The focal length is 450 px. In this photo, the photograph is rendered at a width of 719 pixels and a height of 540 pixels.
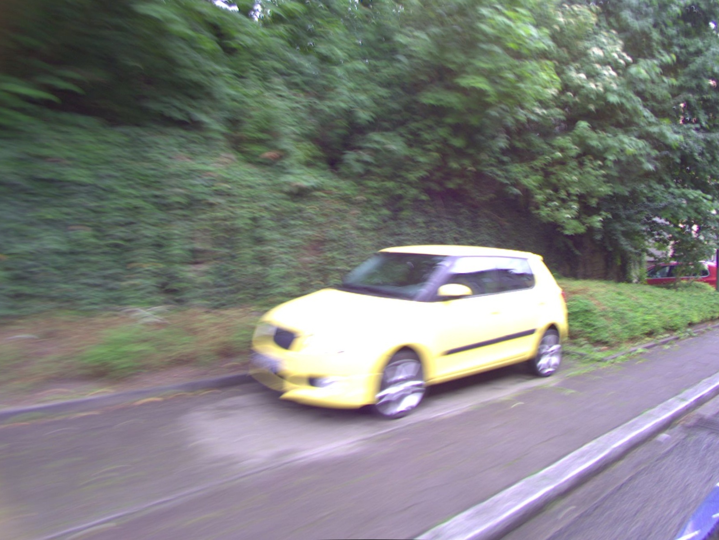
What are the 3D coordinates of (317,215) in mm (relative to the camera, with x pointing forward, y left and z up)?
(6914, 634, 810)

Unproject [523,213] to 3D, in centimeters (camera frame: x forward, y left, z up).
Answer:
(1027, -383, 126)

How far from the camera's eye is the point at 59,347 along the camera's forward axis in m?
4.46

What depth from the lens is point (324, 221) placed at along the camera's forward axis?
705 cm

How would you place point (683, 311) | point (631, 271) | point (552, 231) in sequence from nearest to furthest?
point (683, 311)
point (552, 231)
point (631, 271)

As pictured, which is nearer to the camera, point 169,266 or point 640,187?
point 169,266

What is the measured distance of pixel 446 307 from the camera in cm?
418

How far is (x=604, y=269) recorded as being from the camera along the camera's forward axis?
1295 centimetres

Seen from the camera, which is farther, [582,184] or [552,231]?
[552,231]

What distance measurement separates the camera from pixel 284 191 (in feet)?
21.4

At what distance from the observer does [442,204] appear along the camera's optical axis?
8565 mm

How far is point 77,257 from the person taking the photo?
511 centimetres

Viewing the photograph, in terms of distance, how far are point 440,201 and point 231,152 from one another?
13.2ft

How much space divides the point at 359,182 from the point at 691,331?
693 centimetres

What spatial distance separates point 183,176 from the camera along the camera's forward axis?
5666mm

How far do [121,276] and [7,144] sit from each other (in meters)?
1.71

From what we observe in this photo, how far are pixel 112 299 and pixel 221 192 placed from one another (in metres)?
1.81

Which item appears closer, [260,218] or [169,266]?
[169,266]

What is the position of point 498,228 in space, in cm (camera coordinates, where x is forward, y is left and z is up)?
(949, -299, 86)

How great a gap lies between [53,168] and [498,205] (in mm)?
7911

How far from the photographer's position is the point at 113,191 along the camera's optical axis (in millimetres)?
5256

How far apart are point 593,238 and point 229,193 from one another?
9276 millimetres

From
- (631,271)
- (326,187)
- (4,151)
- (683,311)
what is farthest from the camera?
(631,271)
